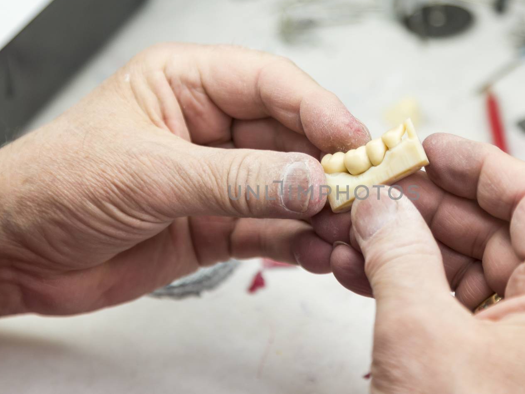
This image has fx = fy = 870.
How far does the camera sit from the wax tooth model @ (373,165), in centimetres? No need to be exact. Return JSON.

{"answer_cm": 28}

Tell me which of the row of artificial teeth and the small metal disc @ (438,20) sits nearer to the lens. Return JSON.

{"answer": "row of artificial teeth"}

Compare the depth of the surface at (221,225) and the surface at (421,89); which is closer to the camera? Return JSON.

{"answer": "surface at (221,225)"}

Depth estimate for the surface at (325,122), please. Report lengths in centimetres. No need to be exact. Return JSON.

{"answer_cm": 29}

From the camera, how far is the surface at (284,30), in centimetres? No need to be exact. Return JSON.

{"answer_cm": 46}

